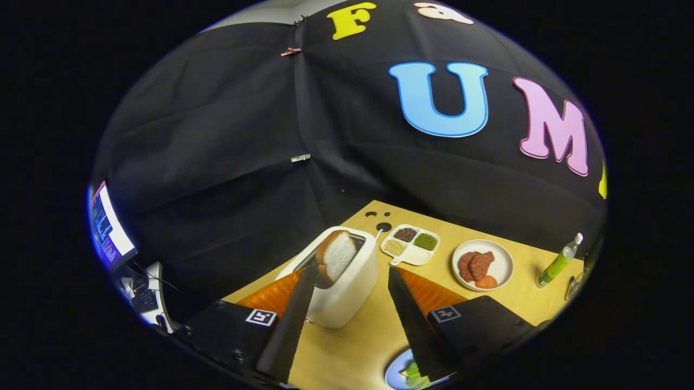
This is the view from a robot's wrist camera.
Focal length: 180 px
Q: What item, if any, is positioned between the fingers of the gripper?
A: A slice of bread
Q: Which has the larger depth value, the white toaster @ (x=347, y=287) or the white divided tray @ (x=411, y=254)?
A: The white divided tray, I'd say.
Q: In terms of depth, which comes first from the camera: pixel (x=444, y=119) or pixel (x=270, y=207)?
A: Pixel (x=444, y=119) sits closer.
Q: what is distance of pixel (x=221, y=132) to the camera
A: Close to 50.6 cm.
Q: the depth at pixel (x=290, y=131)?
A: The depth is 76.1 cm.
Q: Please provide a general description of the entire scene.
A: A robotic gripper with two dark fingers and orange inner parts reaches over a light wooden table set with food and kitchen items. Behind the table hangs a black cloth backdrop decorated with large colourful letters. The image is seen through a round, wide-angle lens with dark edges.
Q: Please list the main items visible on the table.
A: White toaster, bread, divided tray, plate of food, bottle, another dish
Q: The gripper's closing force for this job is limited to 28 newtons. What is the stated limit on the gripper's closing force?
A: 28 newtons
